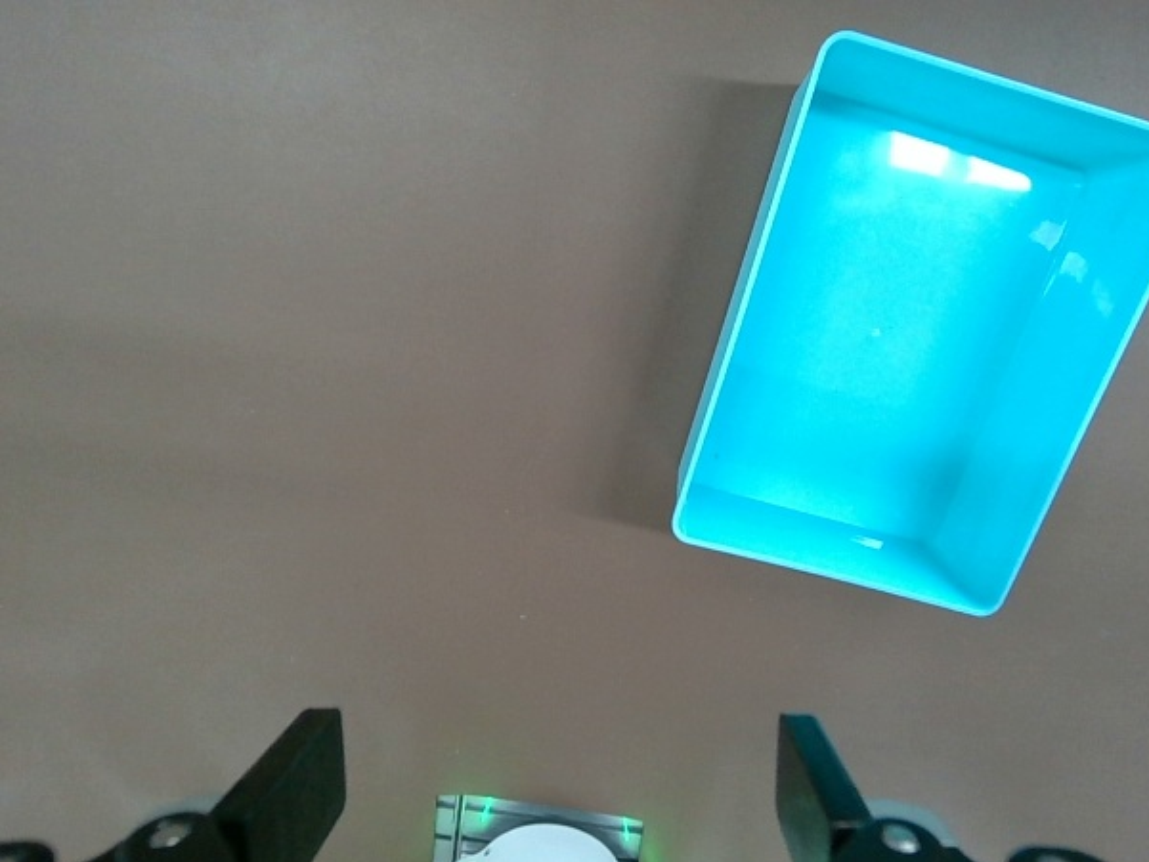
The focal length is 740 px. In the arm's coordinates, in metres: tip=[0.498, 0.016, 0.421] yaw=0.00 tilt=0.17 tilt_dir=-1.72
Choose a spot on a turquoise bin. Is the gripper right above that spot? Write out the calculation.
Turquoise bin: pixel (737, 409)
Spot straight below the gripper: (609, 386)
Offset right in the image: about 0.099 m
Offset up in the image: about -0.020 m
Image right, in the arm's axes = (cos(yaw), sin(yaw)) = (cos(0.00), sin(0.00)) = (1.000, 0.000)
Image up, in the arm's axes = (-sin(yaw), cos(yaw)) = (0.000, 1.000)
Move = offset right * image right + offset up * image up = 0.099 * (1.000, 0.000) + (-0.020) * (0.000, 1.000) = (0.099, -0.020) m
New position = tip + move = (0.498, 0.016) + (0.099, -0.020) = (0.597, -0.004) m
Length of the move = sqrt(0.099^2 + (-0.020)^2) = 0.101 m
Lined up (within 0.02 m)? 0.101 >= 0.02, so no
